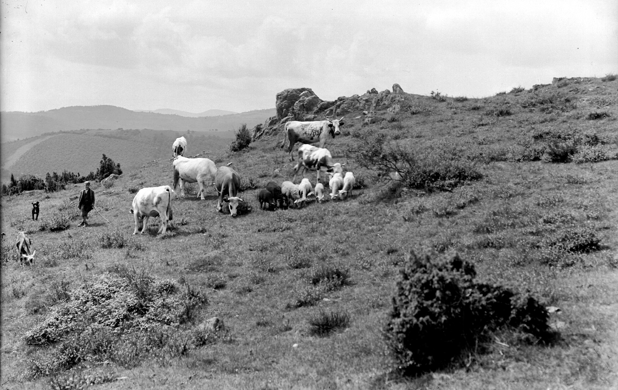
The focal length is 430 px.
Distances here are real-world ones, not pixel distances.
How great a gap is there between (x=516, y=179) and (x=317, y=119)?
942 inches

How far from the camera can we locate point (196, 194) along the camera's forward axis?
23.0 m

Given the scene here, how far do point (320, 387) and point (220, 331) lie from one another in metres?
3.28

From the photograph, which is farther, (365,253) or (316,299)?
(365,253)

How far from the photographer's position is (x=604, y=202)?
1129cm

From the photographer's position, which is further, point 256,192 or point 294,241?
point 256,192

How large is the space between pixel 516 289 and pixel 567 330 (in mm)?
788

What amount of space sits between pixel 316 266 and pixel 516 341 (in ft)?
20.9

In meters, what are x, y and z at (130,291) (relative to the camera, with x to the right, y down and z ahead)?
(-4.40, 2.37, 10.67)

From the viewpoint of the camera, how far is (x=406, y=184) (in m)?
17.3

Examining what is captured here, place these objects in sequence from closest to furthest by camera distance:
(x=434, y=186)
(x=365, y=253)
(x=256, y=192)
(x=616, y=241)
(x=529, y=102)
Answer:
1. (x=616, y=241)
2. (x=365, y=253)
3. (x=434, y=186)
4. (x=256, y=192)
5. (x=529, y=102)

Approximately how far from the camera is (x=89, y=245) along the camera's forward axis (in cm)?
1588

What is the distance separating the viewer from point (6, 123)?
51.9 feet

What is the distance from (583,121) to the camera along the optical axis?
22.1 m

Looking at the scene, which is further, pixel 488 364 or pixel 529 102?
pixel 529 102

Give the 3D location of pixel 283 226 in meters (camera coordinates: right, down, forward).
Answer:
(-0.95, 1.15, 15.95)

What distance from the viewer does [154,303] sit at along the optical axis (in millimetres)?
10102

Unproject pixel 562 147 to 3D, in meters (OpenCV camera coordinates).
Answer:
(10.01, -1.87, 17.12)

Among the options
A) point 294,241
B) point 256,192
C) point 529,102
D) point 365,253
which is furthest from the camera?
point 529,102

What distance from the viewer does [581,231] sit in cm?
930

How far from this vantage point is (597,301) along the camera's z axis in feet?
21.5

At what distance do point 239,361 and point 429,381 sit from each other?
10.6ft

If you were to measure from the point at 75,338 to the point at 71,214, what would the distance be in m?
14.3
